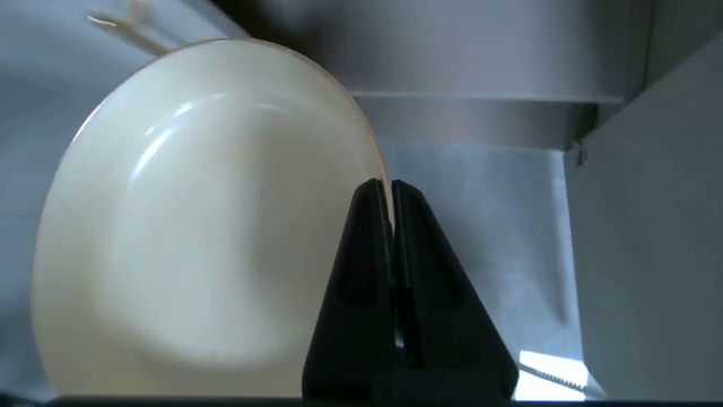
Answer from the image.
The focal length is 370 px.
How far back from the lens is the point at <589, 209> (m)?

approximately 0.529 metres

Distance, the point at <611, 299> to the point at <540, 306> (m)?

approximately 0.296 metres

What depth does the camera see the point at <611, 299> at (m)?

approximately 0.478 metres

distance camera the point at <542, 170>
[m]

approximately 0.761 metres

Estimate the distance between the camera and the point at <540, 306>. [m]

approximately 0.757 metres

